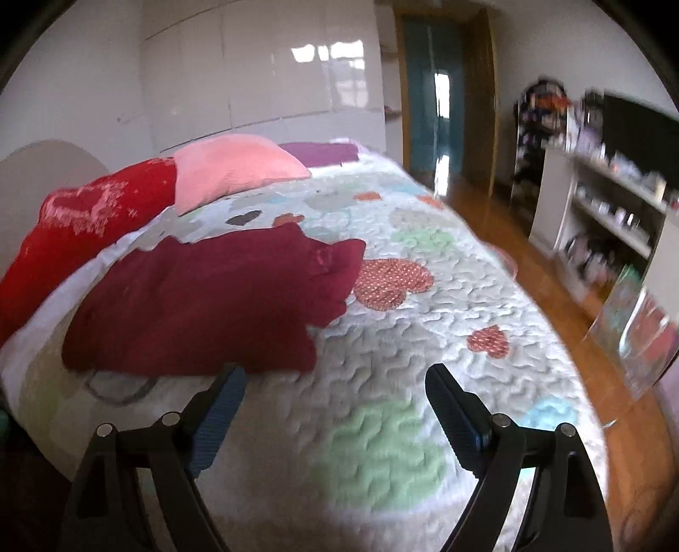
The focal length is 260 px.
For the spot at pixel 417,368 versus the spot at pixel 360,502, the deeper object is the spot at pixel 417,368.
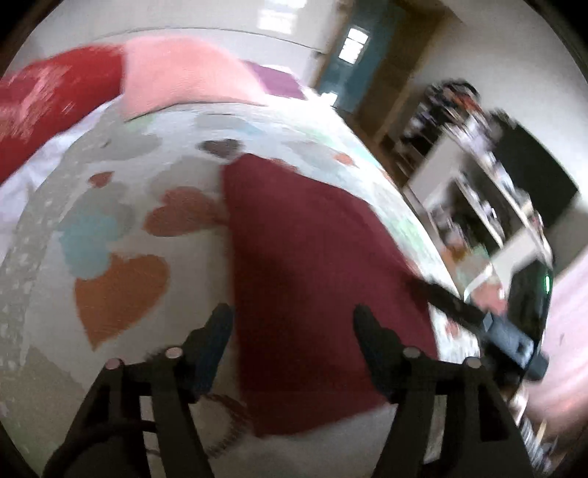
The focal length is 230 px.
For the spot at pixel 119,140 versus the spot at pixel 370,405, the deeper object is the spot at pixel 119,140.
